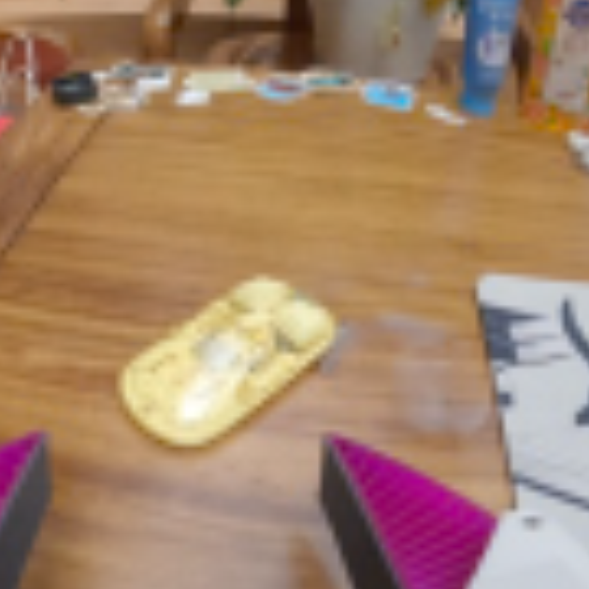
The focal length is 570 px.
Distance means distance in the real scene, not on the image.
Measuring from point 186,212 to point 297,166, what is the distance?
0.10 metres

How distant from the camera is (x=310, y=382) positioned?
0.889 ft

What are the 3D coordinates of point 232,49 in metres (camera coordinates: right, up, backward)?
(-0.117, 0.511, -1.118)

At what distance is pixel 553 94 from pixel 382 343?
36.8 cm

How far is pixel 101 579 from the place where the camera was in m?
0.19

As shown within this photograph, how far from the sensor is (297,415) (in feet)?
0.84

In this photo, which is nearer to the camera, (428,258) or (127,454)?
(127,454)

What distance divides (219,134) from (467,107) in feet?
0.84

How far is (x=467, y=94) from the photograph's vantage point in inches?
20.63

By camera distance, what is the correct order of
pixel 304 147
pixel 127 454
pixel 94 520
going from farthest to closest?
pixel 304 147 → pixel 127 454 → pixel 94 520

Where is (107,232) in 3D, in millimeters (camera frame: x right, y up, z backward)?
(-115, 38, -340)

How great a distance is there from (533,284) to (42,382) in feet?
0.94

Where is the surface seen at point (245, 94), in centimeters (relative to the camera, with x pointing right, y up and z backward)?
(-4.2, 18.6, -51.2)

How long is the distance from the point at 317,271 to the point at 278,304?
5.3cm

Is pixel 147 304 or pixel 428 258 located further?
pixel 428 258

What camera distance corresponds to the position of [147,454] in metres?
0.23

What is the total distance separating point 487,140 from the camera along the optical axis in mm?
484

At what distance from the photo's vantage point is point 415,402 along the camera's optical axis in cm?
26.8

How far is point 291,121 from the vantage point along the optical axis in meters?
0.48

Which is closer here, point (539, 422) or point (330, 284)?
point (539, 422)

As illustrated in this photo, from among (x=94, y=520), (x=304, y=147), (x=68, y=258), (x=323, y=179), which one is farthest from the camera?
(x=304, y=147)

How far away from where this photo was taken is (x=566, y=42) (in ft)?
1.52

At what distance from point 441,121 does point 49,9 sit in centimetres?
139.2
